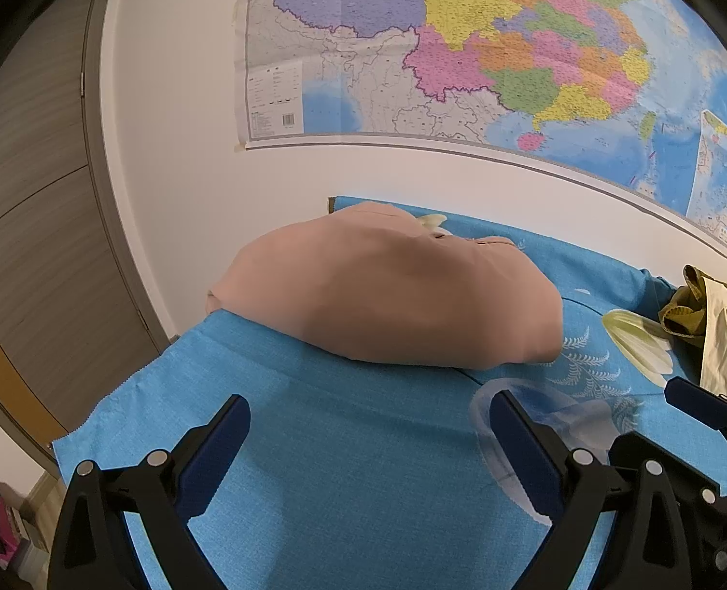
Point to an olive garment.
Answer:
(686, 303)

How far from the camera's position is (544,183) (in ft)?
1.11

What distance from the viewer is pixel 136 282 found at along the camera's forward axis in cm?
93.9

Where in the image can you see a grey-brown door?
(39, 250)

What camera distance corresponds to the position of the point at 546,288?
26.4 cm

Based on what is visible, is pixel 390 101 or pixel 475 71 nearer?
pixel 475 71

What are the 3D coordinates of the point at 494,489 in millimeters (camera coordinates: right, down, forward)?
(91, 134, 161)

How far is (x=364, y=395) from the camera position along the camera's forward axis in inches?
9.13

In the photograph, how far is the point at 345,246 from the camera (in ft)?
1.02

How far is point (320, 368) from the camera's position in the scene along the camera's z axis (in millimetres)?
253

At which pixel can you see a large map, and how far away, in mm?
(464,67), 292 mm

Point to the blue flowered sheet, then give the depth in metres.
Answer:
(368, 487), 0.170 metres

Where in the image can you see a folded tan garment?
(392, 299)

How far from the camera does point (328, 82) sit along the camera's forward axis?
0.37 metres

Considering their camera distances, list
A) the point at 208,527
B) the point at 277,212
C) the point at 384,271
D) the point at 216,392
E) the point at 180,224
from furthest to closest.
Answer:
the point at 180,224, the point at 277,212, the point at 384,271, the point at 216,392, the point at 208,527

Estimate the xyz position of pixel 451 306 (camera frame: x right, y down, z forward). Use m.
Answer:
(0.072, 0.009, 0.240)

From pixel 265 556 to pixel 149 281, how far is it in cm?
118.3

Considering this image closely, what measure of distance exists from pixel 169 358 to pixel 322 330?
16.9 cm

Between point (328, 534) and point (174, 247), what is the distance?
918 millimetres

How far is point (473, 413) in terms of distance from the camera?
21.3 centimetres

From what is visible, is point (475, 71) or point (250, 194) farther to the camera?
point (250, 194)

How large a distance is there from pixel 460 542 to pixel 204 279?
0.90m
